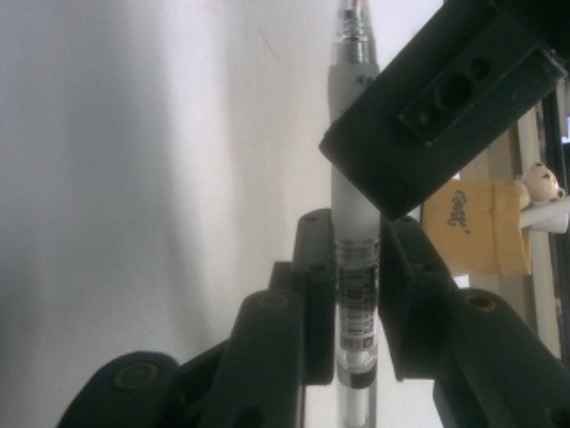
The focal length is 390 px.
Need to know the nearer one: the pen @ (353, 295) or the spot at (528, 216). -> pen @ (353, 295)
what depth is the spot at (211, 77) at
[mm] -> 134
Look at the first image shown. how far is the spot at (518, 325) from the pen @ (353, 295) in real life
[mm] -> 35
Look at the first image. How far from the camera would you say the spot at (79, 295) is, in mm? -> 93
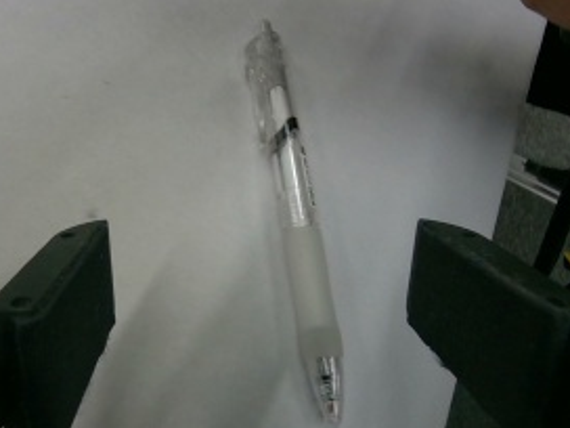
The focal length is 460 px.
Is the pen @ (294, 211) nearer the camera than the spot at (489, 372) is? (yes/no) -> No.
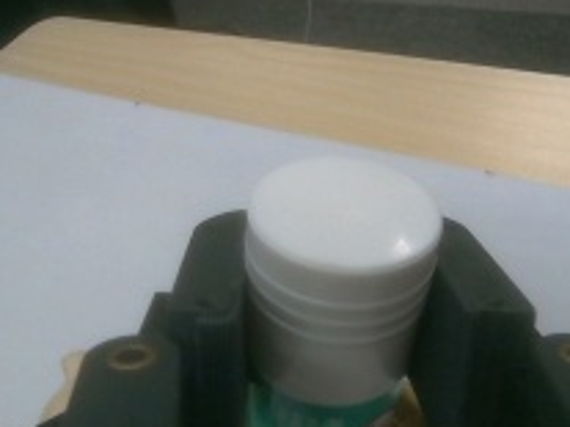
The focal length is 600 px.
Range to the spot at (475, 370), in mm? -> 76
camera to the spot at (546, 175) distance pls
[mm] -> 277
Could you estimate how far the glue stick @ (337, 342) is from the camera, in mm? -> 83
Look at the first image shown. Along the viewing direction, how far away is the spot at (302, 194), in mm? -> 174
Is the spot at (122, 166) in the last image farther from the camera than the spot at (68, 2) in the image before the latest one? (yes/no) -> Yes.
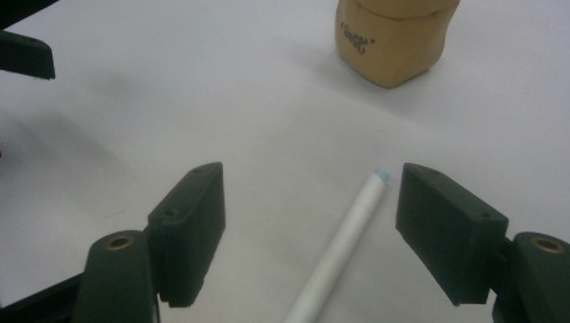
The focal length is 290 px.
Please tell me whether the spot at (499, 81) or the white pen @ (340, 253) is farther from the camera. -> spot at (499, 81)
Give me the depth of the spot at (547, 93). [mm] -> 207
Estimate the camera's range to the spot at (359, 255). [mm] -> 162
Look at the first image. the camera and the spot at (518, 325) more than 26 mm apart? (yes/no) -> Yes.
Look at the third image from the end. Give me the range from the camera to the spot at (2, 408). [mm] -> 60
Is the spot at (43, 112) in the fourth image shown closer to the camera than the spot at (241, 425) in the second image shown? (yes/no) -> No.
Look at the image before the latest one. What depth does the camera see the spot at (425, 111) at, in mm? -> 322
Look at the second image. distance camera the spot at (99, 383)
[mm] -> 111
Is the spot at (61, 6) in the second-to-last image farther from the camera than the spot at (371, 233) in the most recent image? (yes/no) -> Yes.
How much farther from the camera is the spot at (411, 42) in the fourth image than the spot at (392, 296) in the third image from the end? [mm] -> 41
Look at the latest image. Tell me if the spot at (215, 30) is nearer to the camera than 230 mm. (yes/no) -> No.
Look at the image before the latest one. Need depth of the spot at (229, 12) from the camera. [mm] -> 1741
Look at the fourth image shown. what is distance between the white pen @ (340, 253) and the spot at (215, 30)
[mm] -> 252
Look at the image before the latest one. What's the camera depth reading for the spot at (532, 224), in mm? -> 236
